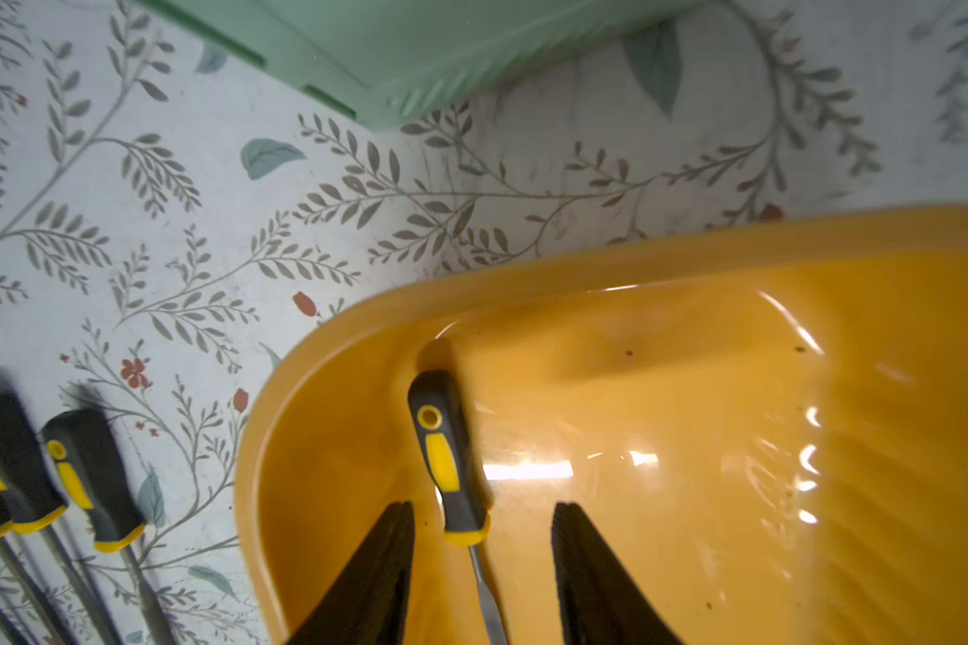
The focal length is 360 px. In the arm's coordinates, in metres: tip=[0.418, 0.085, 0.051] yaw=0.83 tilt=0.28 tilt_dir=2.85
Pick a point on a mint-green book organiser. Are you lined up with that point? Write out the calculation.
Mint-green book organiser: pixel (389, 59)
Where the gripper would land: (502, 441)
Gap right in the image ~ -0.023 m
Gap up in the image ~ 0.104 m
Image right, in the arm's axes = (cos(yaw), sin(yaw)) = (cos(0.83), sin(0.83)) = (0.675, 0.738)
Image up, in the arm's axes = (-sin(yaw), cos(yaw)) = (-0.738, 0.675)
Move = gap right * image right + gap up * image up = -0.023 * (0.675, 0.738) + 0.104 * (-0.738, 0.675) = (-0.092, 0.053) m
Goal = tip + move = (0.418, 0.085) + (-0.092, 0.053) = (0.326, 0.138) m
Distance to move = sqrt((-0.092)**2 + 0.053**2) = 0.106 m
Lined up (within 0.02 m)? 0.106 >= 0.02, so no
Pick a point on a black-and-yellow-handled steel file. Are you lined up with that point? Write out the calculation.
Black-and-yellow-handled steel file: pixel (77, 433)
Where the gripper would land: (502, 441)
Gap right in the image ~ -0.176 m
Gap up in the image ~ -0.008 m, ignoring height (the point only appears above the landing spot because of the viewpoint)
Image right, in the arm's axes = (cos(yaw), sin(yaw)) = (cos(0.83), sin(0.83)) = (0.675, 0.738)
Image up, in the arm's axes = (-sin(yaw), cos(yaw)) = (-0.738, 0.675)
Move = gap right * image right + gap up * image up = -0.176 * (0.675, 0.738) + (-0.008) * (-0.738, 0.675) = (-0.113, -0.135) m
Goal = tip + move = (0.418, 0.085) + (-0.113, -0.135) = (0.305, -0.050) m
Distance to move = sqrt((-0.113)**2 + (-0.135)**2) = 0.176 m
Lined up (within 0.02 m)? 0.176 >= 0.02, so no
